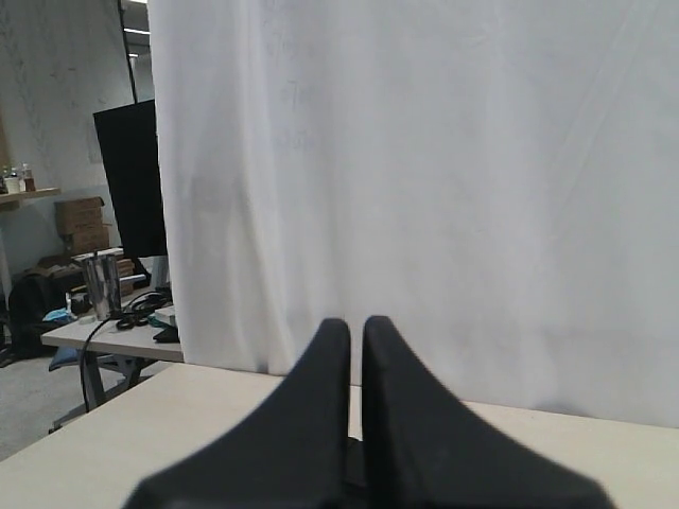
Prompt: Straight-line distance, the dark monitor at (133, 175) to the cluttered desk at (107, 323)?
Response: In the real scene, the dark monitor at (133, 175) and the cluttered desk at (107, 323) are separated by 40.6 centimetres, point to point.

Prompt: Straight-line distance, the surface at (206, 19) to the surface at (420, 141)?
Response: In the real scene, the surface at (206, 19) and the surface at (420, 141) are separated by 40.5 centimetres, point to point.

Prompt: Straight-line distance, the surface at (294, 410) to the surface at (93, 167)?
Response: In the real scene, the surface at (294, 410) and the surface at (93, 167) are separated by 486.7 centimetres, point to point.

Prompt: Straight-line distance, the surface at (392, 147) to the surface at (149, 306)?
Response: In the real scene, the surface at (392, 147) and the surface at (149, 306) are separated by 95.5 centimetres, point to point.

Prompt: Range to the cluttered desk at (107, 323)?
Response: Relative to the camera, the cluttered desk at (107, 323) sits at a depth of 140.6 centimetres.

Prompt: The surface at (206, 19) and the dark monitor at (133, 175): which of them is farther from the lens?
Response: Of the two, the surface at (206, 19) and the dark monitor at (133, 175), the farther is the dark monitor at (133, 175).

